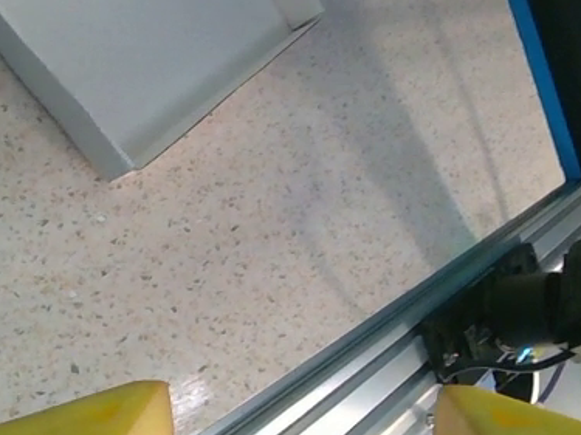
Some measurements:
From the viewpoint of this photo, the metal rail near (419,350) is forty-seven centimetres away.
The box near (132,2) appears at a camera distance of thirty-five centimetres.
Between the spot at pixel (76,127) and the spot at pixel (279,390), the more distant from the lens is the spot at pixel (279,390).
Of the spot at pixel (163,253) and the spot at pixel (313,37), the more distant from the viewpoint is the spot at pixel (313,37).
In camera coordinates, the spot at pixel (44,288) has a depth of twenty-nine centimetres.
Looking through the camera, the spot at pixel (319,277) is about forty-one centimetres away.
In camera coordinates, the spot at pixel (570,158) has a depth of seventy-five centimetres.
